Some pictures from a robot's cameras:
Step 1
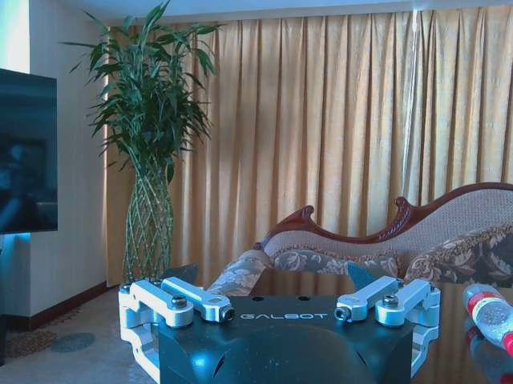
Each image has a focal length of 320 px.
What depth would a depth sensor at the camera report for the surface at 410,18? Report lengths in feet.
8 feet
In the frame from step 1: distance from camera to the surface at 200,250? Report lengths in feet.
9 feet
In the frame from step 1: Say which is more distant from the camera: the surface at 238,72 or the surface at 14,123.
the surface at 238,72
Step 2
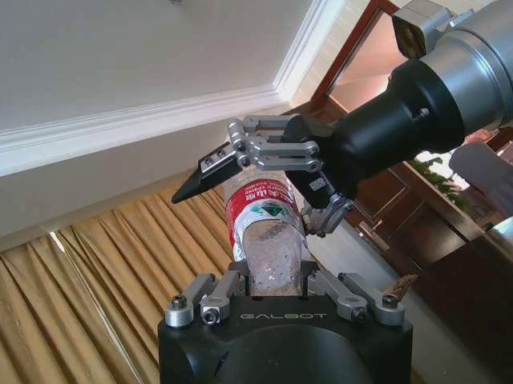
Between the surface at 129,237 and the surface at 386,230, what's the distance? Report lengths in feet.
5 feet
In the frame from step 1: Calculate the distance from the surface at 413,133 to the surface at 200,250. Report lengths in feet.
6 feet
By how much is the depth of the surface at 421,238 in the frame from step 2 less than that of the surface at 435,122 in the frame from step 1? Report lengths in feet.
3 feet
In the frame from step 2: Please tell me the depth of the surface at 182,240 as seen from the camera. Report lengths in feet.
7 feet
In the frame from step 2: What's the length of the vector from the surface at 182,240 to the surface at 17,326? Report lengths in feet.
3 feet
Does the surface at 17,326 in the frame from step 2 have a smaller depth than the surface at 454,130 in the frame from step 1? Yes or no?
yes
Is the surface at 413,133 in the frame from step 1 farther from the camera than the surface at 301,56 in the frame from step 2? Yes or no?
yes
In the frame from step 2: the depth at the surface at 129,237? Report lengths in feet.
7 feet
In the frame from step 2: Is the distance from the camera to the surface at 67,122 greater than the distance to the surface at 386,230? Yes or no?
no
